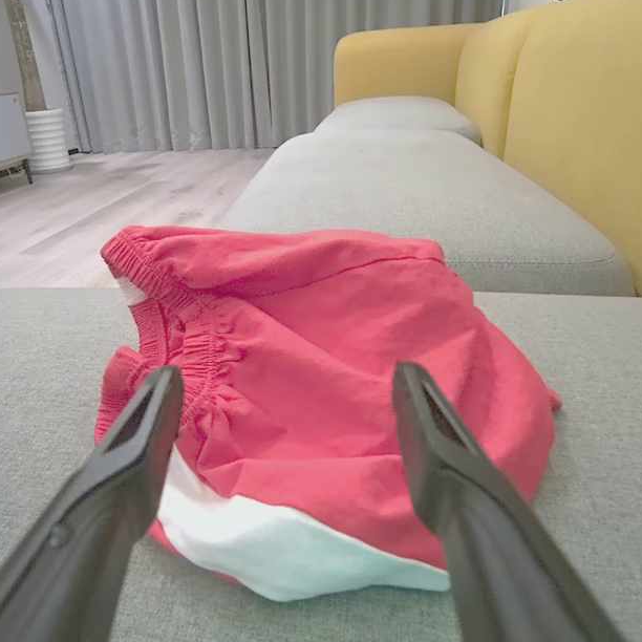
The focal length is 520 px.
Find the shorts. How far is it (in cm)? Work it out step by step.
Position in the image: (321, 383)
Edge pixels: (324, 595), (332, 231)
Span in pixels = √((332 - 324)² + (595 - 231)²) = 364 px
True span ≈ 16.6 cm
Depth = focal length · true span / span in pixels = 520 · 16.6 / 364 = 23.7 cm
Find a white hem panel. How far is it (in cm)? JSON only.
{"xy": [280, 549], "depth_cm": 18.2}
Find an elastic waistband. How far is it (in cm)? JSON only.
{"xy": [158, 315], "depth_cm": 29.3}
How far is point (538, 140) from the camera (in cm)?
113.0
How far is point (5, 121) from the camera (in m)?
2.675
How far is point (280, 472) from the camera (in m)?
0.203
